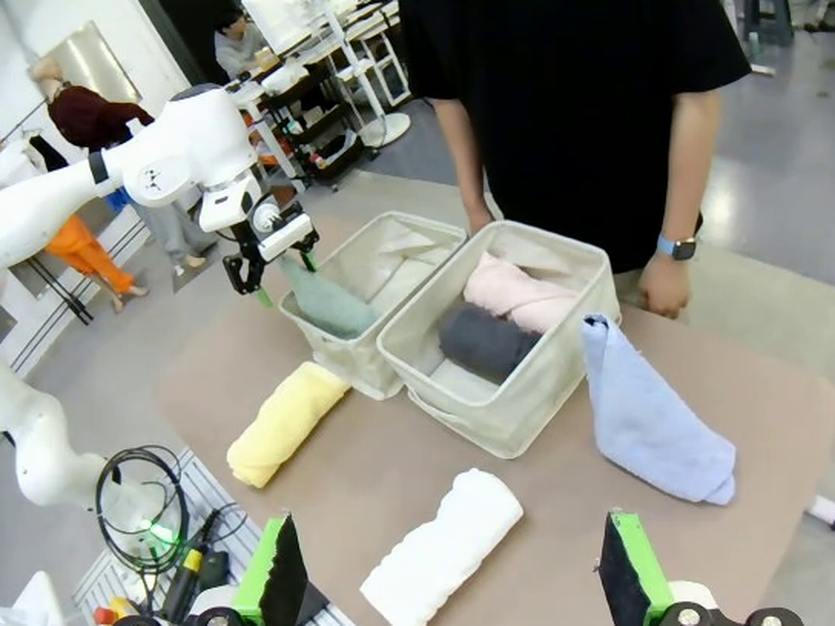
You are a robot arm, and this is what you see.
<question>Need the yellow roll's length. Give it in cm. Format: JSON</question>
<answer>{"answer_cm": 22.3}</answer>
